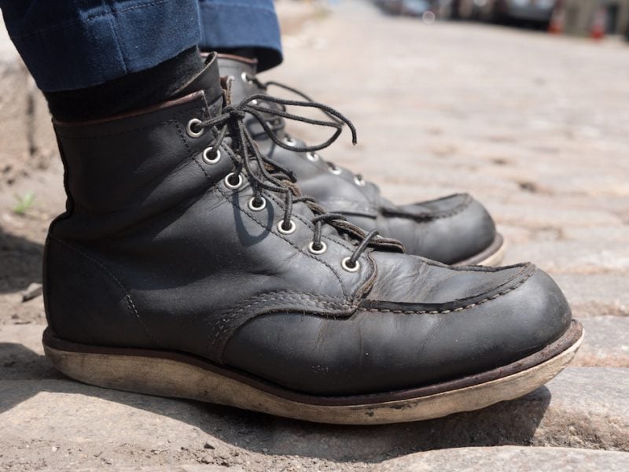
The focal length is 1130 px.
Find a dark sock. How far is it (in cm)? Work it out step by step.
Position in the image: (126, 90)
Opposite edges: (52, 114), (201, 65)
Apparent span = √((201 - 52)² + (114 - 65)²) = 157 px
True span ≈ 8.7 cm
Depth = focal length · true span / apparent span = 1130 · 8.7 / 157 = 62.6 cm
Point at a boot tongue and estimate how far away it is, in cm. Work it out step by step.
Position in the image: (204, 80)
Opposite edges: (171, 99), (218, 68)
Apparent span = √((218 - 171)² + (99 - 68)²) = 56 px
True span ≈ 3.2 cm
Depth = focal length · true span / apparent span = 1130 · 3.2 / 56 = 64.6 cm
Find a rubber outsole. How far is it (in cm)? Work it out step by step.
Position in the image: (299, 403)
Opposite edges: (47, 356), (558, 372)
Apparent span = √((558 - 47)² + (372 - 356)²) = 511 px
True span ≈ 28.8 cm
Depth = focal length · true span / apparent span = 1130 · 28.8 / 511 = 63.7 cm
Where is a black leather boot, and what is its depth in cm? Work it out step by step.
Position in the image: (271, 286)
Opposite edges: (55, 219), (550, 377)
Apparent span = √((550 - 55)² + (377 - 219)²) = 520 px
True span ≈ 29.4 cm
Depth = focal length · true span / apparent span = 1130 · 29.4 / 520 = 63.9 cm
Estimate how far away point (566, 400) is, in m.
0.646
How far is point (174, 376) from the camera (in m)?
0.662
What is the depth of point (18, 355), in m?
0.720
